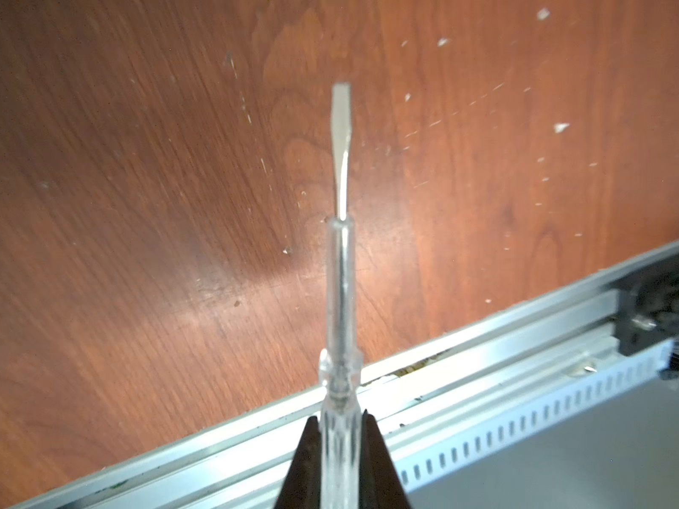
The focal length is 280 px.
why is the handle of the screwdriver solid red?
it isn't red, the handle is clear and see-through.
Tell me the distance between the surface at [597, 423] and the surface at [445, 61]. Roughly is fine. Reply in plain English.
Taking depth into account, the surface at [597, 423] and the surface at [445, 61] are 32 centimetres apart.
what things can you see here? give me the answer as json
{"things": ["screwdriver with a clear handle", "brown wooden surface", "silver metal rail", "pale slotted strip", "black bracket", "dark gripper fingers", "grey surface"]}
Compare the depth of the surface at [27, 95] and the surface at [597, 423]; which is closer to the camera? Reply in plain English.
Of the surface at [27, 95] and the surface at [597, 423], the shallower in depth is the surface at [27, 95].
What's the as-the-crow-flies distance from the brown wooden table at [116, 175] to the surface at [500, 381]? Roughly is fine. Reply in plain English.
The direct distance between the brown wooden table at [116, 175] and the surface at [500, 381] works out to 27 centimetres.
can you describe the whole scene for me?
a gripper with dark fingers is holding a flat-tipped screwdriver with a clear handle over a brown wood-grain surface with some chips and scratches. a silver metal rail runs diagonally along the edge of the wood, with a pale slotted strip next to it. there's a black part on the right and a plain grey area in the bottom right corner.
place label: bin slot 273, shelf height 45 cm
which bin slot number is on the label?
the label says bin slot 273.
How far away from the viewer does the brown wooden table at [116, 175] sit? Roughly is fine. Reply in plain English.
The depth of the brown wooden table at [116, 175] is 13 centimetres.
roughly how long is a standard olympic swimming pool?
50 metres
